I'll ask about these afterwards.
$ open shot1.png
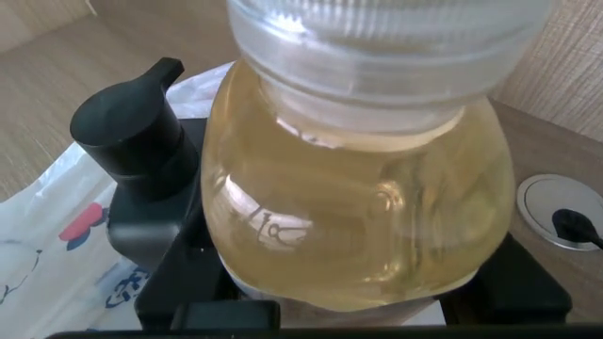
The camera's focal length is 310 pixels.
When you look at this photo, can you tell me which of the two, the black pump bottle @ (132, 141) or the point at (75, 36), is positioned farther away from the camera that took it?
point at (75, 36)
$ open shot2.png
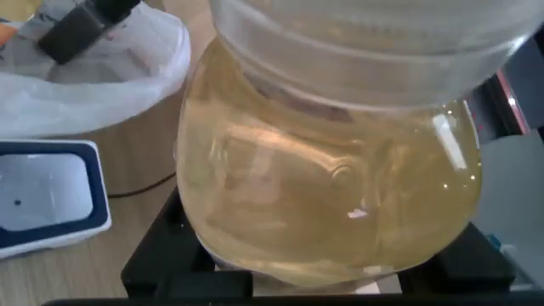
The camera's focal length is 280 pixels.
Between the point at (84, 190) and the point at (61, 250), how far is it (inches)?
3.1
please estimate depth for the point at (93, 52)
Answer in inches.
13.7
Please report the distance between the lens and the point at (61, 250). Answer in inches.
11.6
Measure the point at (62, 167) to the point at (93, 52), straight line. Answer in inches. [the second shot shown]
6.4
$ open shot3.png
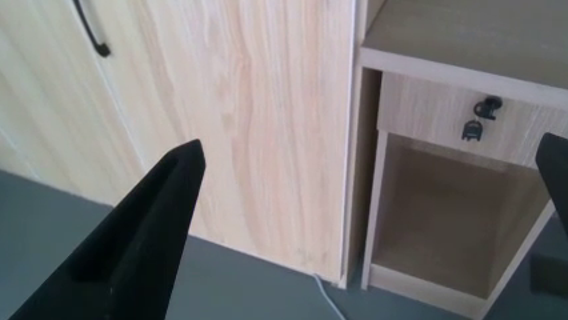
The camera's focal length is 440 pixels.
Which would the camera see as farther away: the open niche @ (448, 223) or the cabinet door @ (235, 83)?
open niche
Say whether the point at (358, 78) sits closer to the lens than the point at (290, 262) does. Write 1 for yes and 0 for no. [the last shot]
1
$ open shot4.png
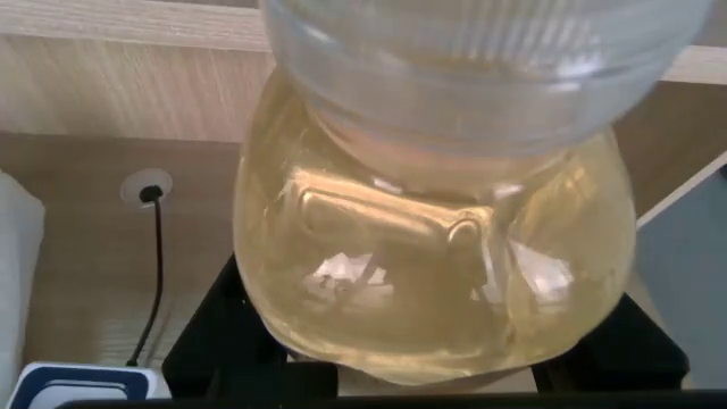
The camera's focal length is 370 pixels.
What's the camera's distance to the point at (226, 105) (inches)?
17.2
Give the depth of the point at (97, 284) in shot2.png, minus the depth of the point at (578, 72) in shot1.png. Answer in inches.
3.9
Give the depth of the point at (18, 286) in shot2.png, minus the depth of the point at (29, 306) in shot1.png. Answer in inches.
3.2
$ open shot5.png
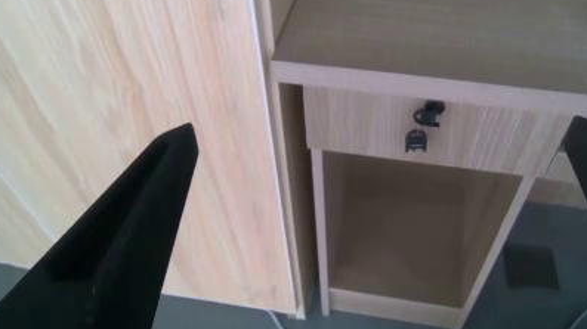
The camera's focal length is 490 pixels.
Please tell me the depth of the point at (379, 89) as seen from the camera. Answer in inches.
19.7
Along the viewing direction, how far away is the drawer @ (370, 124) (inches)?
22.1
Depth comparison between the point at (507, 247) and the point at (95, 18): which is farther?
point at (507, 247)
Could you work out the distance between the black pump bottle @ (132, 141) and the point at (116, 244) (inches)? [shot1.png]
1.9
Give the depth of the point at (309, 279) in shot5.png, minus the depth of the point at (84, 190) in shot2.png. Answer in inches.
26.6
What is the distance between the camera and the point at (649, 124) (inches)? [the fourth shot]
14.9
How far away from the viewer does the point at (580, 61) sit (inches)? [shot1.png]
8.4
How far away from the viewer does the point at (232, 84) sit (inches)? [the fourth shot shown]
16.4
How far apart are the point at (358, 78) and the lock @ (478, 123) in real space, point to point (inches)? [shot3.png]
6.6
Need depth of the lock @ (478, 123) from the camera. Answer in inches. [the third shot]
21.5
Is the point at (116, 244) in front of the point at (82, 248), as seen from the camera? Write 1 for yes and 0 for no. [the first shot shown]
1
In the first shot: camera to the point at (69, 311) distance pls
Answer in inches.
7.2
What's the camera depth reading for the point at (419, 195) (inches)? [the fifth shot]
42.2
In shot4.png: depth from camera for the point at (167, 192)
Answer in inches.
17.6
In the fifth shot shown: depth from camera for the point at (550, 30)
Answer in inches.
20.4
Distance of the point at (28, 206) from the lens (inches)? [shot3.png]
52.5
